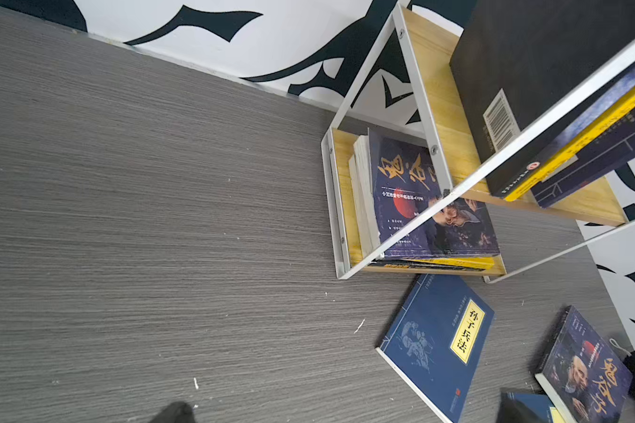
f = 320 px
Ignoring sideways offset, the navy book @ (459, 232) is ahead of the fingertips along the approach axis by 32.4 cm.
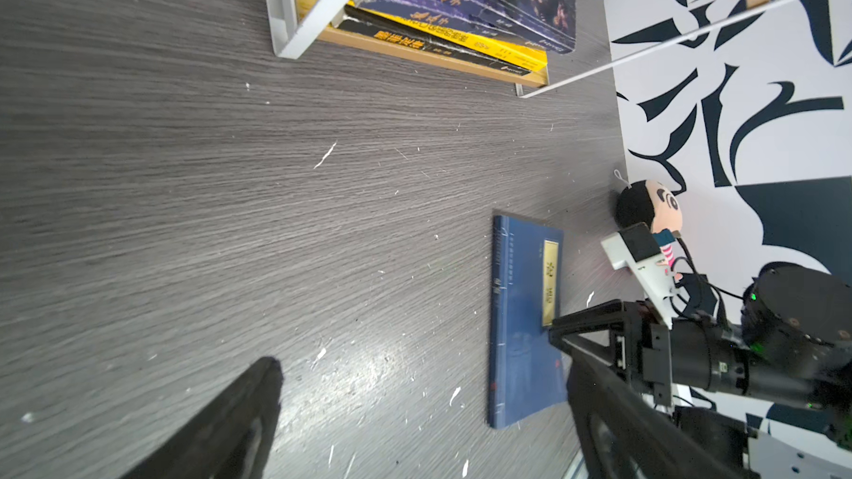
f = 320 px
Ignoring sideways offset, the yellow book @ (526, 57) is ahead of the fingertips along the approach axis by 23.2 cm.
